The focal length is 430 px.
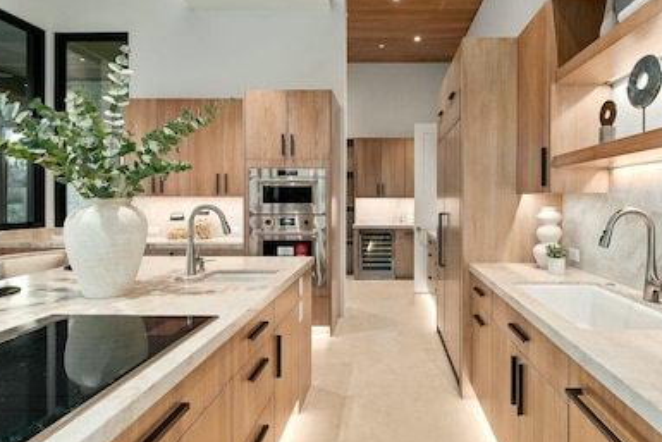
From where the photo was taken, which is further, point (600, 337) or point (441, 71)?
point (441, 71)

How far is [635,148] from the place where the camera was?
4.34 feet

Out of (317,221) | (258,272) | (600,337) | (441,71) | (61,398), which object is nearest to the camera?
(61,398)

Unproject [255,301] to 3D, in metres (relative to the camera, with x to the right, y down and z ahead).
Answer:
(-0.26, 0.29, 1.64)

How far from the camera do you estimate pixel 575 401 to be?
1160 mm

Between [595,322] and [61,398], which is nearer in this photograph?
[61,398]

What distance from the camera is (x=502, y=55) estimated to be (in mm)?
2511

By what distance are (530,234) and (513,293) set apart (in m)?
0.95

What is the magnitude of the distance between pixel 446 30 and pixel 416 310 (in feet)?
11.8

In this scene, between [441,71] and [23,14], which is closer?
[23,14]

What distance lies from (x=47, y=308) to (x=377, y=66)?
6170 millimetres

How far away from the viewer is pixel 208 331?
51.2 inches

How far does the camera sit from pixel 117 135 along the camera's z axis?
5.62 ft

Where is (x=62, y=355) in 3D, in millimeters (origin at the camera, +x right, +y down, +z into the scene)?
(-629, 316, 1151)

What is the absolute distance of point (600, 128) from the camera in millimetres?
1859

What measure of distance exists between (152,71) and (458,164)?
12.0ft

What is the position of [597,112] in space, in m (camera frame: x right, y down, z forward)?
(1.38, -0.56, 2.02)

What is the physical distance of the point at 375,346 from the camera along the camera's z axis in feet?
12.5

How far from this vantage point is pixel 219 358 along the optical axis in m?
1.37

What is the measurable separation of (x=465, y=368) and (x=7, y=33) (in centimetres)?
528

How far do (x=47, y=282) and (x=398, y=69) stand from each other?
234 inches

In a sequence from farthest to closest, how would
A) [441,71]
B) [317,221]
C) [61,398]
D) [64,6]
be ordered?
1. [441,71]
2. [64,6]
3. [317,221]
4. [61,398]

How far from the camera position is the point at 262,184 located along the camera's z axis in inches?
164
